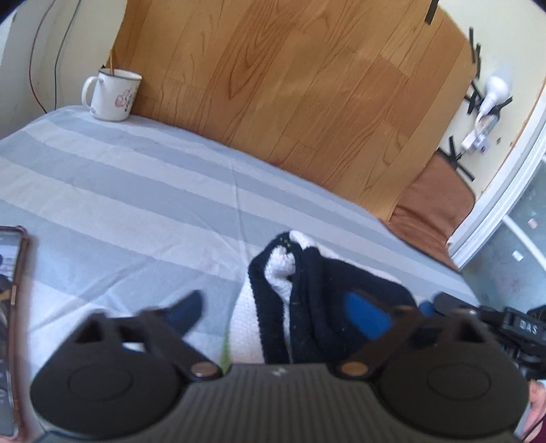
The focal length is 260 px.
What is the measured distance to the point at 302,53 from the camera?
390 millimetres

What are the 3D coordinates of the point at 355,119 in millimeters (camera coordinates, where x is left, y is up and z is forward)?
(-166, 252, 495)

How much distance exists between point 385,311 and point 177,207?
0.242 meters

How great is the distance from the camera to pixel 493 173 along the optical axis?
642 mm

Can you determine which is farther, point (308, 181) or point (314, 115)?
point (308, 181)

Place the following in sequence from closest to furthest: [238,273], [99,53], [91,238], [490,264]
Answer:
[91,238] → [238,273] → [99,53] → [490,264]

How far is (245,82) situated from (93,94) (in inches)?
11.47

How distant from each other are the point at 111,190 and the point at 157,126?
0.251 m

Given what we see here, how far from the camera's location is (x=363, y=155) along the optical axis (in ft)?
1.816

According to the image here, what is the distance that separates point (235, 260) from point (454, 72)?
0.656m

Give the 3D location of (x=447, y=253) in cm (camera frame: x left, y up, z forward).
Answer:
(-58.1, -6.2, 74.0)

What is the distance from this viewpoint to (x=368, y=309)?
0.116 meters

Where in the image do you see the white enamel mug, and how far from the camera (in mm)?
(111, 95), 318 mm

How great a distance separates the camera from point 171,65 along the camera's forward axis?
1.198ft

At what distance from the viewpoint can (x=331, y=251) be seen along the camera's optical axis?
358 millimetres

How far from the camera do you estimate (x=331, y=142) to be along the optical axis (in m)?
0.529

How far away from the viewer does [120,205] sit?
224mm

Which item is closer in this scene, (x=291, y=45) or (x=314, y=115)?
(x=291, y=45)
